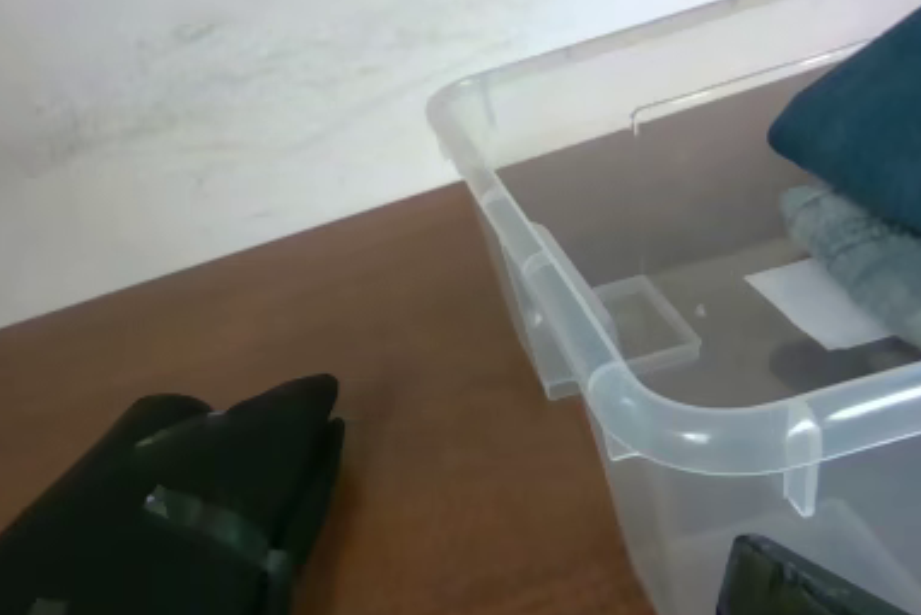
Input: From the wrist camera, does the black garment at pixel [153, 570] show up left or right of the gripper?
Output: Left
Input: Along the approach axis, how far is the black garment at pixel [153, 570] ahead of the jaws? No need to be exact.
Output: 14 cm
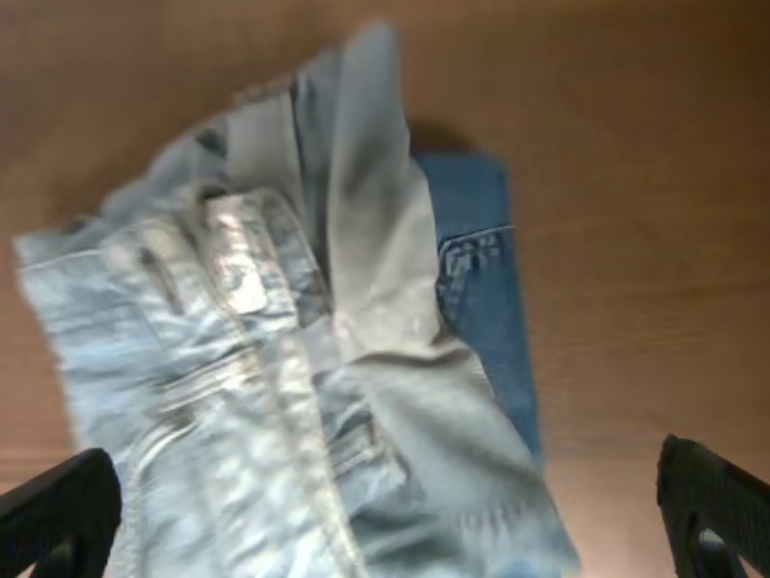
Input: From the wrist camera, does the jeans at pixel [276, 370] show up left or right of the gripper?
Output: Left
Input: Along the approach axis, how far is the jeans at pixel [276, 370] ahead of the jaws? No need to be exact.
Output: 11 cm
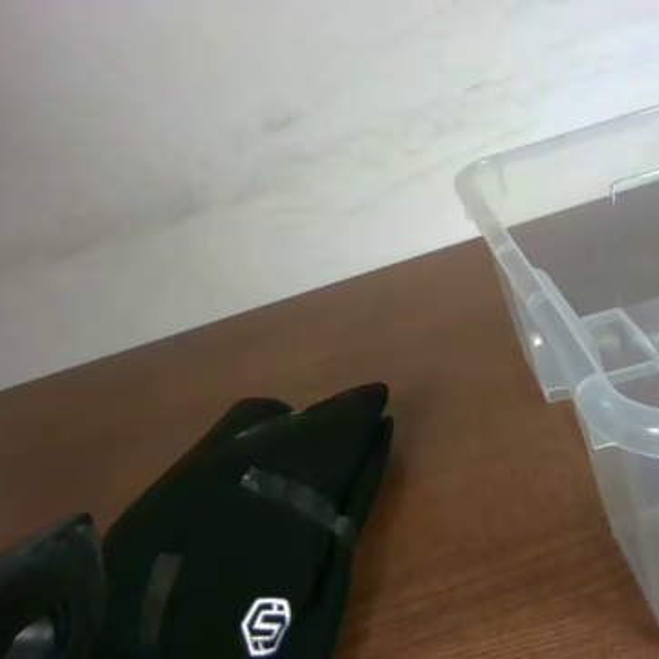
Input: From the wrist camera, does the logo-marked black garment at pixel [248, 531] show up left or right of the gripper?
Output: Left
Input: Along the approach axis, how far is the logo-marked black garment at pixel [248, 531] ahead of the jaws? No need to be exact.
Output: 14 cm
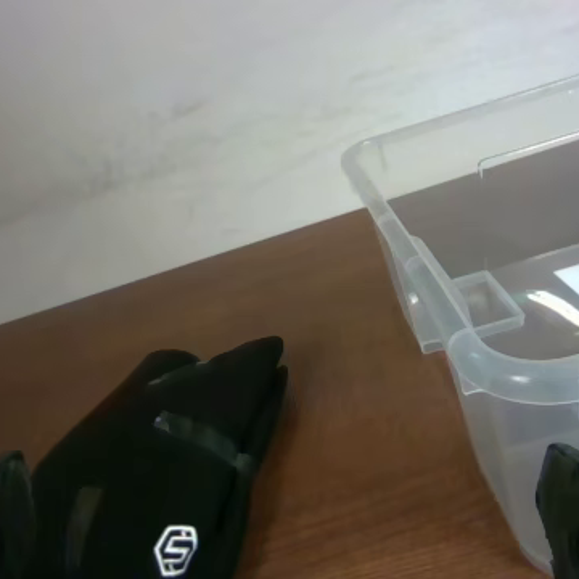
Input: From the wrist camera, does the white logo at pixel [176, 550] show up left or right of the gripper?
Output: Left
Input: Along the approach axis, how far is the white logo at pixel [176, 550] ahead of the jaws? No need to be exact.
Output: 10 cm
